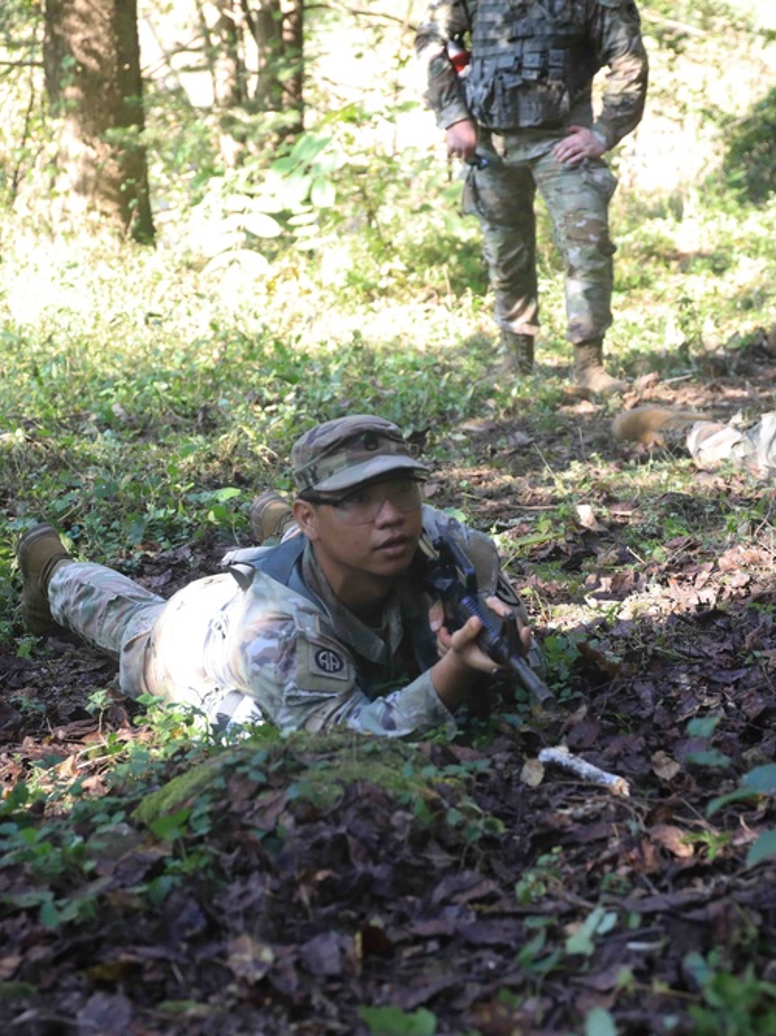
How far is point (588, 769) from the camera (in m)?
3.605
